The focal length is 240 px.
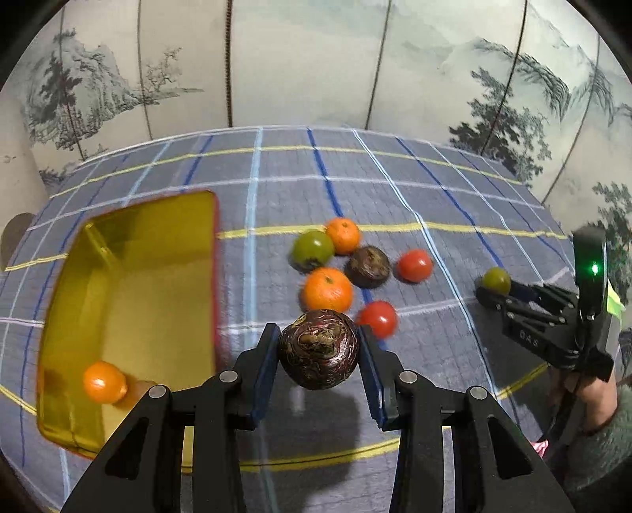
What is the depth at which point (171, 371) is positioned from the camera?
0.150 meters

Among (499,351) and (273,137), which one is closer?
(499,351)

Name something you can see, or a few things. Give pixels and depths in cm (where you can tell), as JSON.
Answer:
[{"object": "small orange", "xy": [104, 382]}, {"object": "desk", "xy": [394, 185], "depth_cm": 33.9}, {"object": "toffee tin", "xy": [130, 276], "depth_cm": 19.5}]

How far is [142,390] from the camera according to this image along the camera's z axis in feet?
0.441

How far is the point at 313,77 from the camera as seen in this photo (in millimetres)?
609

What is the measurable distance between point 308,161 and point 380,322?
287mm

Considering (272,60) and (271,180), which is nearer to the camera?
(271,180)

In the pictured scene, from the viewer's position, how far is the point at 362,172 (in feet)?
1.160

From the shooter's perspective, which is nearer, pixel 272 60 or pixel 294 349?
pixel 294 349

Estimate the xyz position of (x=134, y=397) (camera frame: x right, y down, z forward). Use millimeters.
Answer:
(-142, 102, 129)

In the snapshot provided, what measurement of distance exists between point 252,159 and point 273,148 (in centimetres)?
5.4

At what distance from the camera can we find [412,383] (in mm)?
69

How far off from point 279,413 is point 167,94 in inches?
42.29

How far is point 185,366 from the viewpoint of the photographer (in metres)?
0.155

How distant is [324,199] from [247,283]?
0.151 meters

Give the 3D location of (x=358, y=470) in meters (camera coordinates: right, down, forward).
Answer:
(0.029, 0.138, 0.120)

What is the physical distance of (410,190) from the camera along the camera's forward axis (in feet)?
1.106

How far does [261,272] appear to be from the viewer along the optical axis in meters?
0.218
